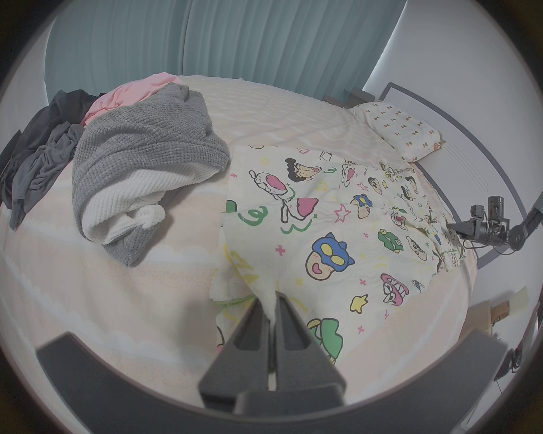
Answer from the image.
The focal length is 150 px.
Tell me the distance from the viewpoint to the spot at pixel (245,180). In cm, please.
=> 17
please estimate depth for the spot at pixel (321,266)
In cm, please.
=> 11
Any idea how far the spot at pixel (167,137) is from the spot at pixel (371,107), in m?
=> 1.35
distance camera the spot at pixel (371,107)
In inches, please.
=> 32
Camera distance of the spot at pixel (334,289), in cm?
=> 10
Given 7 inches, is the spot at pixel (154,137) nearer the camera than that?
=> Yes
